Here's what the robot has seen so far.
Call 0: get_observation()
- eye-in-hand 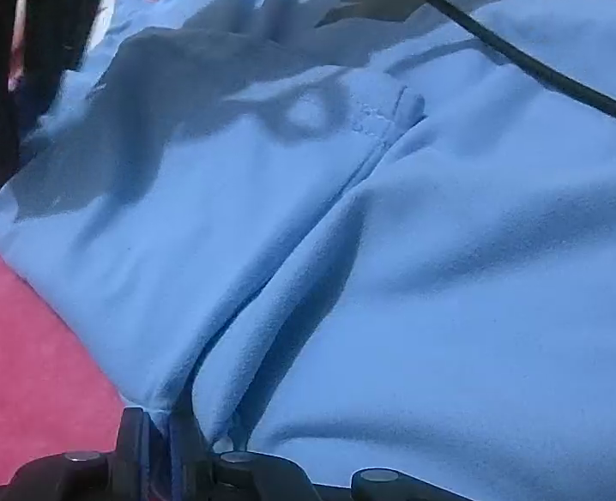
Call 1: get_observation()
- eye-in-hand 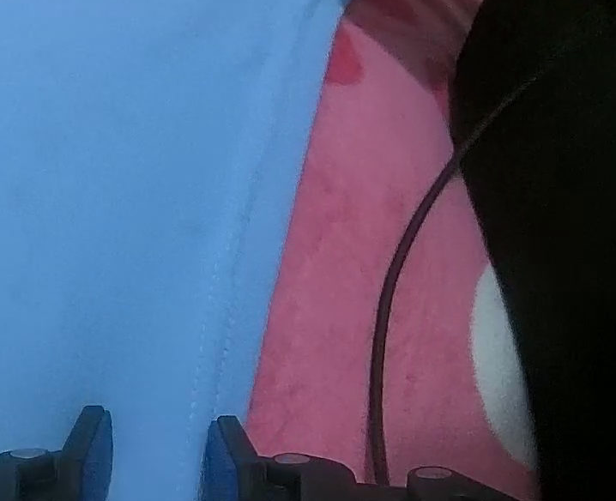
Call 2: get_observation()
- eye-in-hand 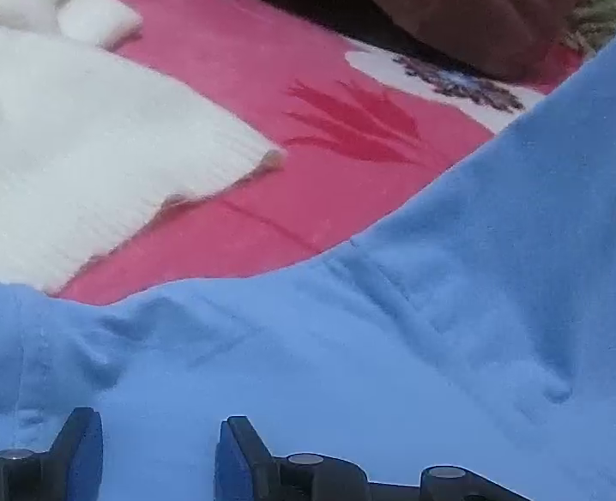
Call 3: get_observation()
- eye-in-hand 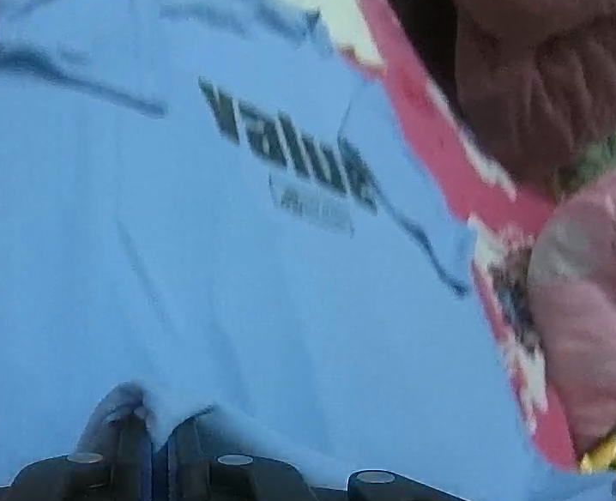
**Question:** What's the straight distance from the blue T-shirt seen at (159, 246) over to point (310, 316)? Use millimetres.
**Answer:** 100 mm

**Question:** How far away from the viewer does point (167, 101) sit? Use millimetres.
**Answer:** 334 mm

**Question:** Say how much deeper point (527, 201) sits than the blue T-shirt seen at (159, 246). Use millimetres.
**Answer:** 782 mm

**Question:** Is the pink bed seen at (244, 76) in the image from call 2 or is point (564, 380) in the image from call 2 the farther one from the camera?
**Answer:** the pink bed seen at (244, 76) in the image from call 2

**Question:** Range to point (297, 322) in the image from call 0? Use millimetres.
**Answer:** 147 mm

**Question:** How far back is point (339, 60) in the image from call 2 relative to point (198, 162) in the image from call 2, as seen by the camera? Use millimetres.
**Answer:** 208 mm

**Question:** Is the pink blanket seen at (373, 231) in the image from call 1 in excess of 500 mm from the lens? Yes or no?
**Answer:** no

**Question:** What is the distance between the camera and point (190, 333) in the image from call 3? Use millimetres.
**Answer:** 263 mm

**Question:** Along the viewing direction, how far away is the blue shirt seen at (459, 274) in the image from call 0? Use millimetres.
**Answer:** 135 mm

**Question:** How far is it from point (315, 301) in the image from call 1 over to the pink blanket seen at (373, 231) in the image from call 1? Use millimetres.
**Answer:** 38 mm

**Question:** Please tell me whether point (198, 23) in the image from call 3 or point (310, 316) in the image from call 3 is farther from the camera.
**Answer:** point (198, 23) in the image from call 3

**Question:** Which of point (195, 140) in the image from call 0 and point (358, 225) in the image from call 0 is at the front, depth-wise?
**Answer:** point (358, 225) in the image from call 0

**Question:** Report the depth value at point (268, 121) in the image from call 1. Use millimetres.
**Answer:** 203 mm

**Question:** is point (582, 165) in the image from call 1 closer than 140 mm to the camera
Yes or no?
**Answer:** no

